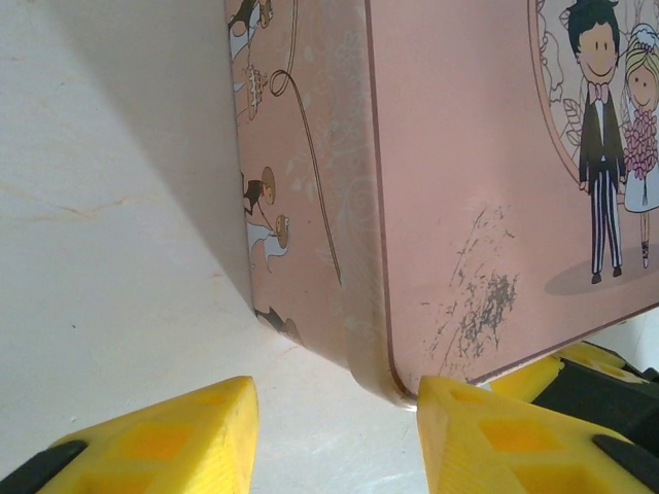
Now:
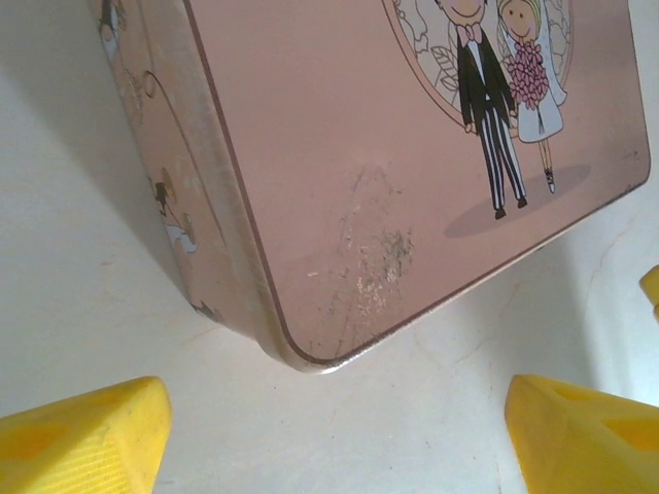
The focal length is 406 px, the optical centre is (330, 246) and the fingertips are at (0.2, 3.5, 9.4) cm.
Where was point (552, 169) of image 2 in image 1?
[648, 243]
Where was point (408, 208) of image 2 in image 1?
[517, 254]
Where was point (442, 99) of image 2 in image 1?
[564, 152]
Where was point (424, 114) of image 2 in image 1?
[550, 165]
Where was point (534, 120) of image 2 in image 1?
[640, 191]
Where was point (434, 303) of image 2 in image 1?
[524, 358]
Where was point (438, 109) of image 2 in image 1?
[559, 161]
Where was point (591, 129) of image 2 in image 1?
out of view
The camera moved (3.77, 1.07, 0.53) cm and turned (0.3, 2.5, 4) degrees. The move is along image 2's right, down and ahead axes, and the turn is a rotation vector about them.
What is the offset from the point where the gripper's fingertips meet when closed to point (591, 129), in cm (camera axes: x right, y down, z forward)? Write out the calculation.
Match in image 1: out of view, so can't triangulate
Depth by eye ≈ 18.5 cm
Right of the camera ≈ 12.1 cm
Down from the camera ≈ -5.4 cm
From the fingertips = (right, down, depth) - fingertips = (12.1, -5.4, 18.5) - (0.2, 3.5, 9.4) = (11.9, -8.9, 9.1) cm
Between the fingers? no
